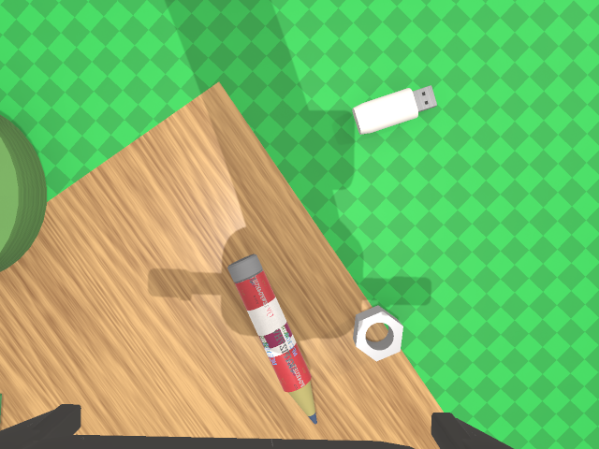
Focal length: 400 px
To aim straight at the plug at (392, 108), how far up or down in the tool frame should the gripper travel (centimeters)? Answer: 12.3 centimeters up
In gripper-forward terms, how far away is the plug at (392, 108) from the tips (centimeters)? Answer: 10.5 centimeters
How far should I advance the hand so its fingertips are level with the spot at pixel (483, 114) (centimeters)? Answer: 11.2 centimeters
